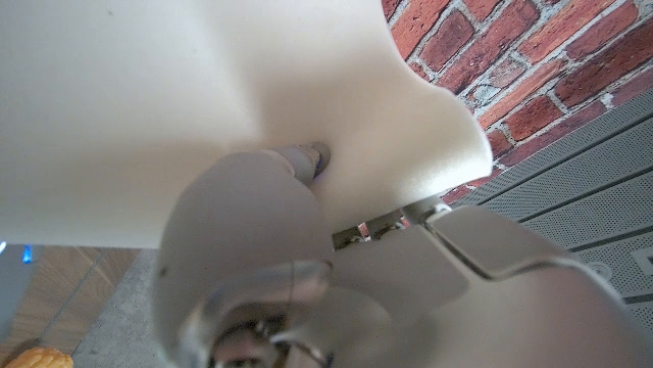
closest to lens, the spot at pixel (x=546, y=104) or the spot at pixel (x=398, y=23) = spot at pixel (x=398, y=23)
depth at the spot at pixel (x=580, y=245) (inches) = 40.1
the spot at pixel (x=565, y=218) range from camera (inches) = 41.4
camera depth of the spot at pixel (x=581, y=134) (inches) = 39.6
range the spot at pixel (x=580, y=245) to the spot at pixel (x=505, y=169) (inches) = 34.2
